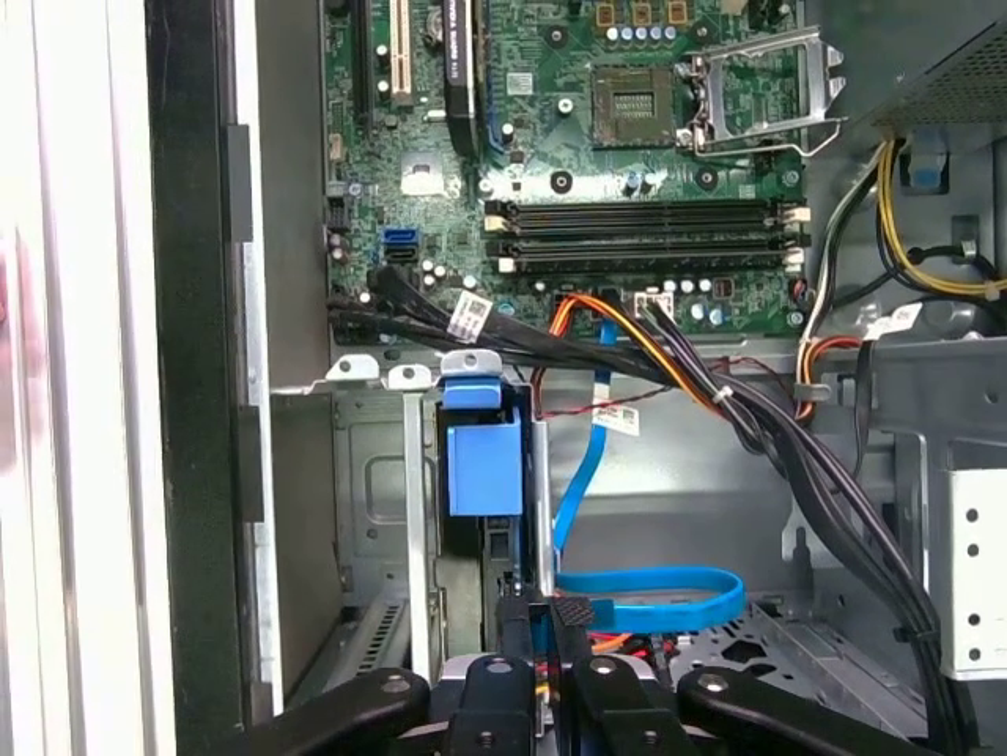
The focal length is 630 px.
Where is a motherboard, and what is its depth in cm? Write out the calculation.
Pixel: (515, 161)
Opposite edges: (328, 168), (801, 168)
Size in the image = 801 - 328 = 473 px
Actual size ≈ 24.4 cm
Distance from the camera = focal length * actual size / size in the image = 630 * 24.4 / 473 = 32.5 cm
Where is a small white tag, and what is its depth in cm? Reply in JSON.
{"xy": [469, 314], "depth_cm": 25.0}
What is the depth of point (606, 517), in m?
0.341
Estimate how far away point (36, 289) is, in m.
0.341
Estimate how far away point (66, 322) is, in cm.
34.1
